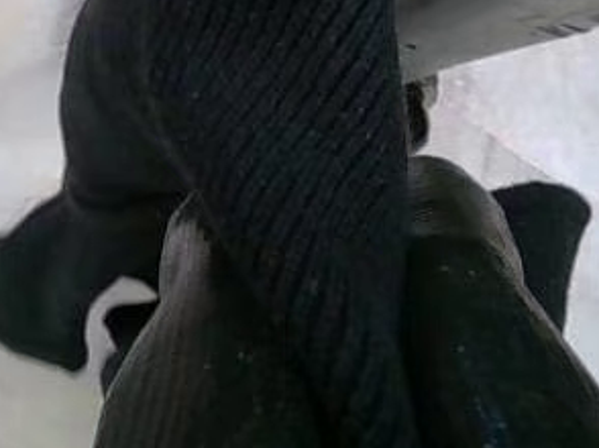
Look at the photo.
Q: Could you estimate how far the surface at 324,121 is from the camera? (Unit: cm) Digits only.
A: 6.4
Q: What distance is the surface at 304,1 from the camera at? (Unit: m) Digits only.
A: 0.065
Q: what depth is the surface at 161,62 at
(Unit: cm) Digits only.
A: 6.7
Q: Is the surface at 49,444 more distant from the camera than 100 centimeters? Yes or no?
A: No.
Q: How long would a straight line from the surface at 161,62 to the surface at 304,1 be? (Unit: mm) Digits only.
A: 13
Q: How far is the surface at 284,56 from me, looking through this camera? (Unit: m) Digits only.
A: 0.064
